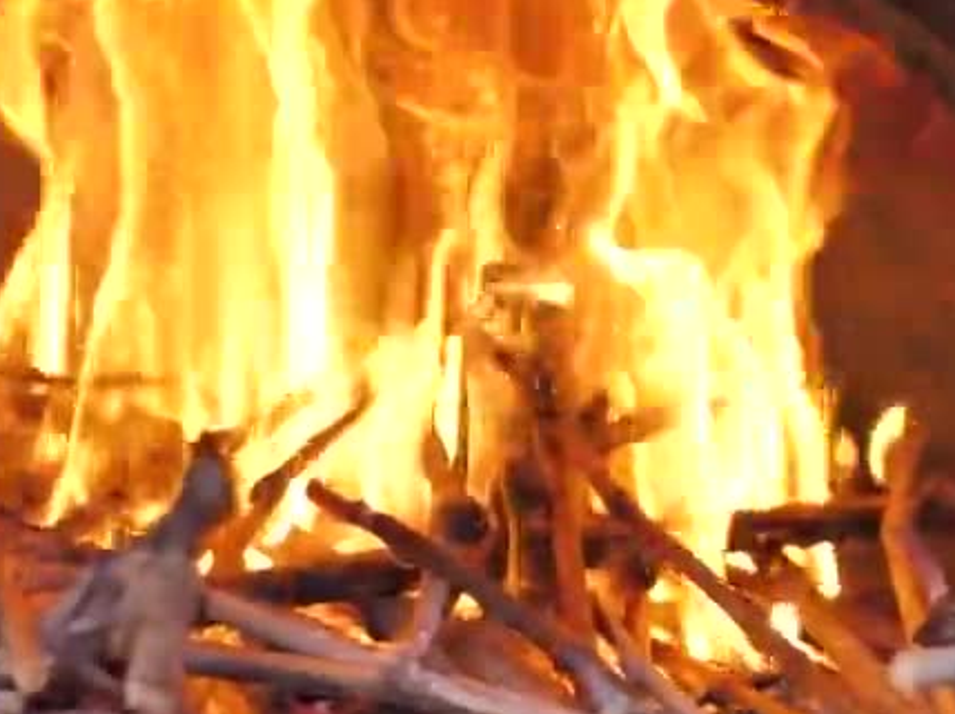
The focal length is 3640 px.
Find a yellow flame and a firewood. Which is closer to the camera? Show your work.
Yellow flame: pixel (884, 439), depth ≈ 242.1 cm
Firewood: pixel (490, 601), depth ≈ 206.2 cm
Depths: 206.2 < 242.1
Closer: firewood
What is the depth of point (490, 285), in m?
2.40
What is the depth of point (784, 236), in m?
2.49
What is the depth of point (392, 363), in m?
2.39
